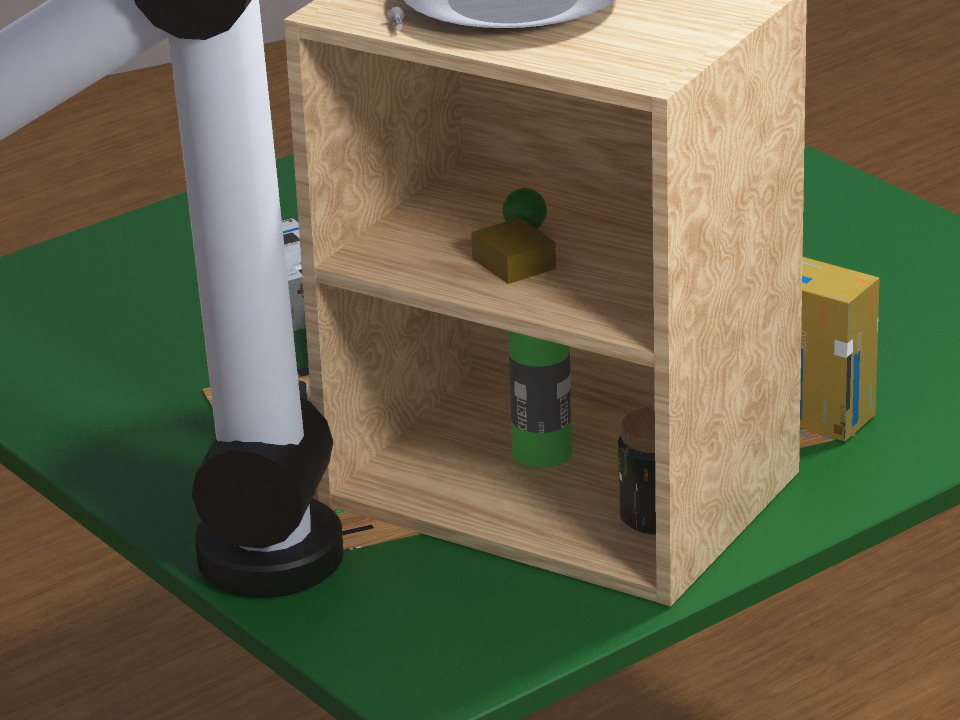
The picture puts the point at (616,223) at a depth of 304cm.
The picture puts the block located at (513,250) at a depth of 294cm.
The picture puts the ball located at (525,207) at a depth of 301cm.
The picture puts the bolt located at (396,17) at a depth of 284cm.
The picture puts the point at (439,514) at a depth of 307cm.
